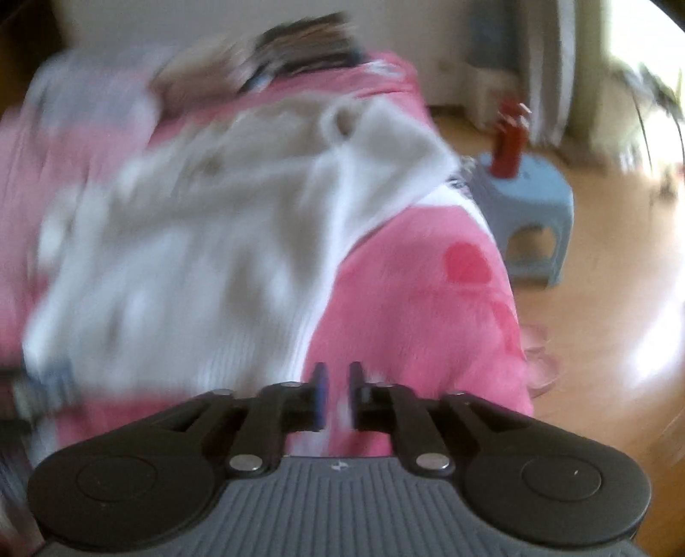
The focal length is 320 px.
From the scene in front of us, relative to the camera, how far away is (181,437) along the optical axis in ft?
0.199

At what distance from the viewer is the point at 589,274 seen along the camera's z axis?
0.759m

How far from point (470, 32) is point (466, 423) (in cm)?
170.9

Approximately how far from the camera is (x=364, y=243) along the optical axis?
260 millimetres

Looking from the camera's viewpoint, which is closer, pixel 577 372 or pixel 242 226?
pixel 242 226

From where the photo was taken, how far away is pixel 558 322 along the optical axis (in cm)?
68.9

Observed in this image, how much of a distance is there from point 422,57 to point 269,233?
1593 mm

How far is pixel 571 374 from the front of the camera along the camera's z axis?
0.602 metres

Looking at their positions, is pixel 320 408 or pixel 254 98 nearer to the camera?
pixel 320 408

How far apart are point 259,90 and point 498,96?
1180 millimetres

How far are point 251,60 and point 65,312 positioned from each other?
779 millimetres

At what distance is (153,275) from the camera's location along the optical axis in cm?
28.4

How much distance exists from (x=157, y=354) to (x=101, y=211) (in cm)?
33.9

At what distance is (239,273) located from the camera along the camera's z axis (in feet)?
0.831

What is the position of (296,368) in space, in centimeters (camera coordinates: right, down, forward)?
(-2.8, 4.6, 19.6)

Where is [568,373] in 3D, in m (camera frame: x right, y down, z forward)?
(0.532, 0.186, 0.605)

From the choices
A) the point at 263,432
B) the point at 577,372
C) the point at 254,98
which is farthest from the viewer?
the point at 254,98

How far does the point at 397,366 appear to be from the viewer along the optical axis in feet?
0.645

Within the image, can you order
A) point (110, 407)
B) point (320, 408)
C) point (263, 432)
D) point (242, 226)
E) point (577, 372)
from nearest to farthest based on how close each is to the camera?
point (263, 432), point (320, 408), point (110, 407), point (242, 226), point (577, 372)

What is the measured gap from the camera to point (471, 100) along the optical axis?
131.1 cm

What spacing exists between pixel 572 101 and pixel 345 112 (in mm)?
1435

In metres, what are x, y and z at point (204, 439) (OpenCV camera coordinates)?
(-0.030, 0.032, 0.062)
